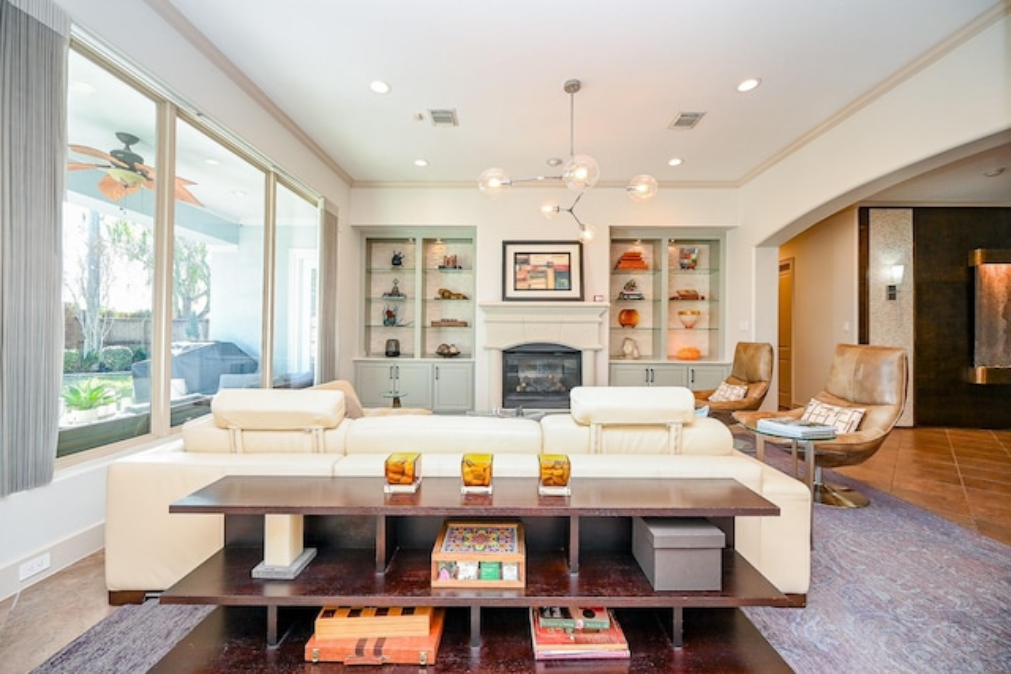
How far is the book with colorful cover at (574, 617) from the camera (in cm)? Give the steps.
Opposite edges: (537, 618), (611, 619)
Real size ≈ 21.4 cm
Apparent size = √((611 - 537)² + (619 - 618)²) = 74 px
Focal length ≈ 440 px
Depth = focal length · real size / apparent size = 440 · 21.4 / 74 = 127.2 cm
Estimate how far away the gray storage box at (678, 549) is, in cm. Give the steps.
Opposite edges: (631, 546), (725, 546)
Real size ≈ 25.8 cm
Apparent size = 725 - 631 = 94 px
Depth = focal length · real size / apparent size = 440 · 25.8 / 94 = 120.8 cm
